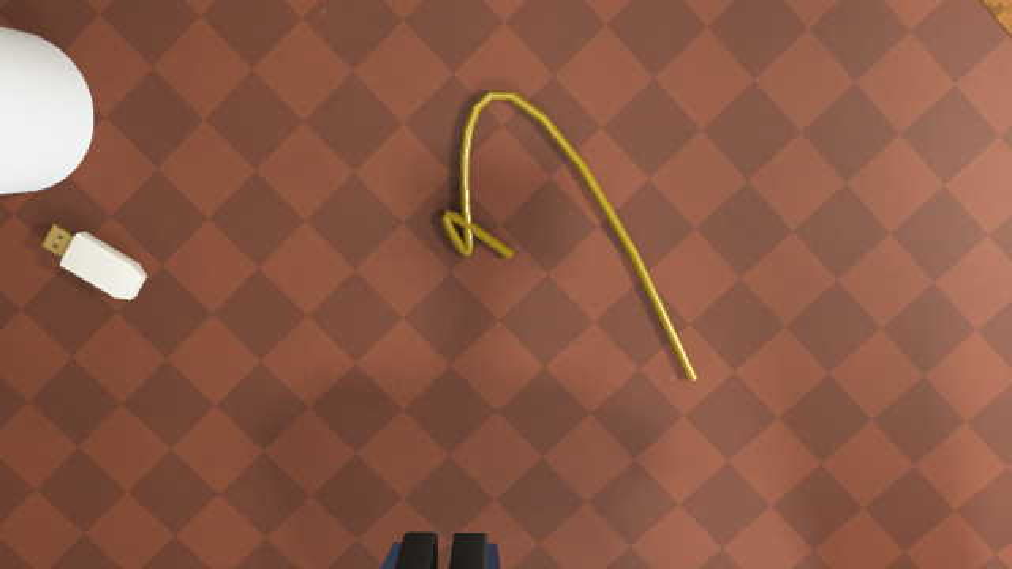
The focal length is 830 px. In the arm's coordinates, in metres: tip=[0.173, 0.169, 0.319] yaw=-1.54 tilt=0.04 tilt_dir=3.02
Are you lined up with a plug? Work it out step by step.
Plug: pixel (95, 263)
Spot straight below the gripper: (487, 294)
Error right in the picture: about -0.188 m
Error up in the picture: about 0.016 m
Picture right, in the arm's axes = (cos(yaw), sin(yaw)) = (cos(-1.54), sin(-1.54)) = (0.031, -1.000)
Picture up, in the arm's axes = (-sin(yaw), cos(yaw)) = (1.000, 0.031)
Move = error right * picture right + error up * picture up = -0.188 * (0.031, -1.000) + 0.016 * (1.000, 0.031) = (0.010, 0.188) m
Goal = tip + move = (0.173, 0.169) + (0.010, 0.188) = (0.183, 0.357) m
Distance to move = sqrt(0.010^2 + 0.188^2) = 0.188 m
Lined up (within 0.02 m)? 0.188 >= 0.02, so no
